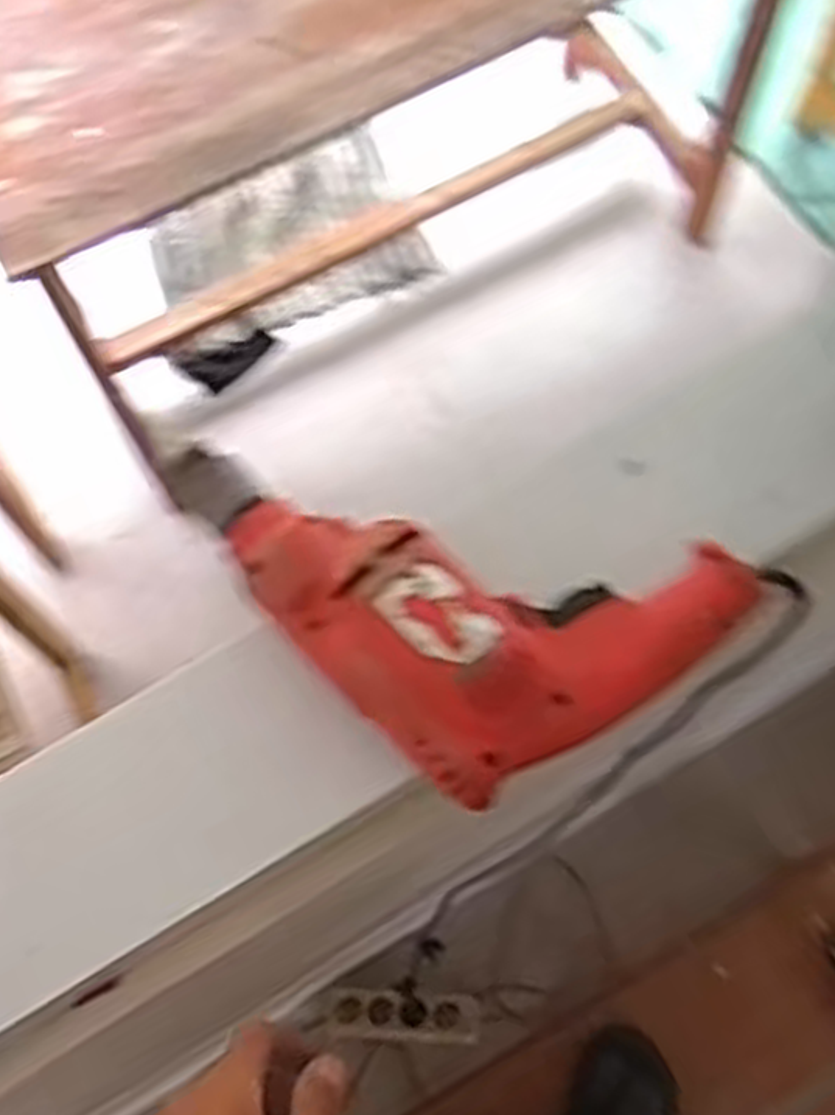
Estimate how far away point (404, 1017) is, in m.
1.692
